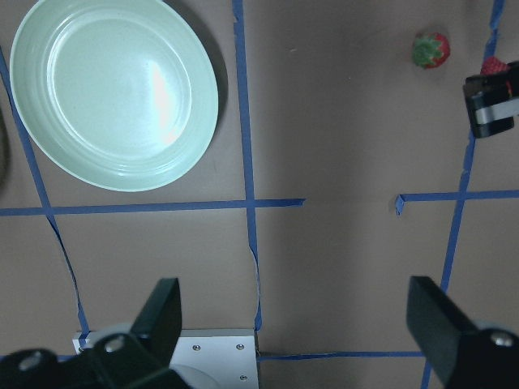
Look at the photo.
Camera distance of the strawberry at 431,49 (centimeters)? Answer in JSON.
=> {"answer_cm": 33.5}
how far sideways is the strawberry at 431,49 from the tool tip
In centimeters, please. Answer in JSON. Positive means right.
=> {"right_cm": 13.1}
